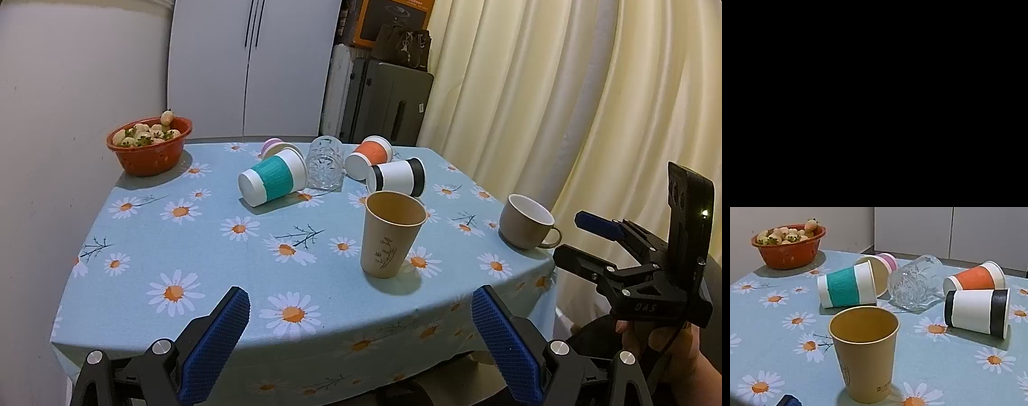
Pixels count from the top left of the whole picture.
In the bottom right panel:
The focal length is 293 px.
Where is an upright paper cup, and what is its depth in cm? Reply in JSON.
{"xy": [865, 353], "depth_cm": 26.4}
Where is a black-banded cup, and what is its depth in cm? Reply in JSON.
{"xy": [977, 309], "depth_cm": 40.3}
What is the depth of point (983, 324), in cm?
40.4
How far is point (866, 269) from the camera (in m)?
0.459
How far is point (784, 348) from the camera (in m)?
0.381
